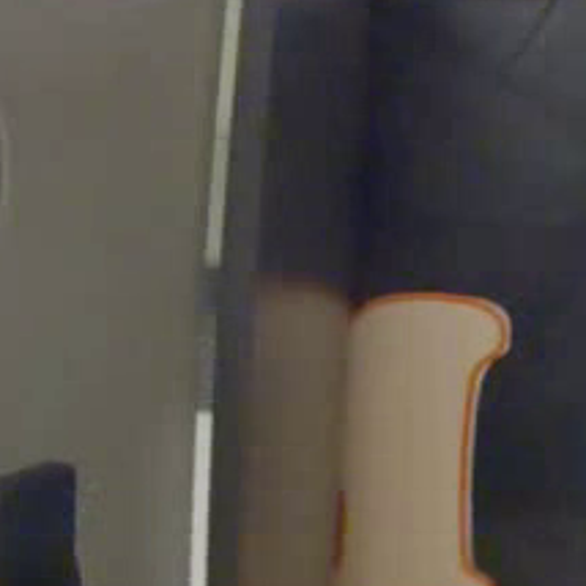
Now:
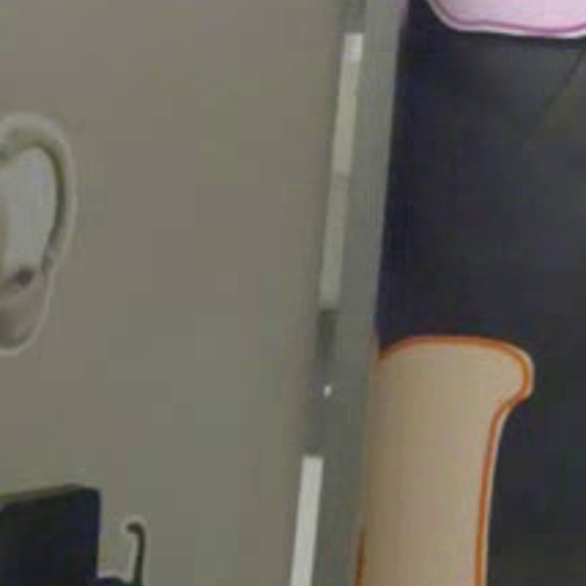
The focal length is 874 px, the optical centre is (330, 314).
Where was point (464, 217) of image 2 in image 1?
[435, 172]
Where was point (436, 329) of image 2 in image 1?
[409, 287]
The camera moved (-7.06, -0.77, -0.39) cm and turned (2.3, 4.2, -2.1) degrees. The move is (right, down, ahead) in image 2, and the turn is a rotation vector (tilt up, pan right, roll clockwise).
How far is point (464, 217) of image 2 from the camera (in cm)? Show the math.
Match in image 1: (435, 172)
Lens distortion: too large to triangulate
Depth by eye ≈ 70.2 cm
